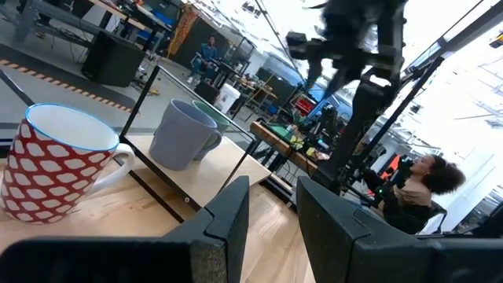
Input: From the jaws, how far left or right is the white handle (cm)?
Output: left by 16.2cm
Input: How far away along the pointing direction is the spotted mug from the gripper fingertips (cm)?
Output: 11.2cm
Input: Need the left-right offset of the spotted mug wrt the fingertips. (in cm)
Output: left by 17.7cm
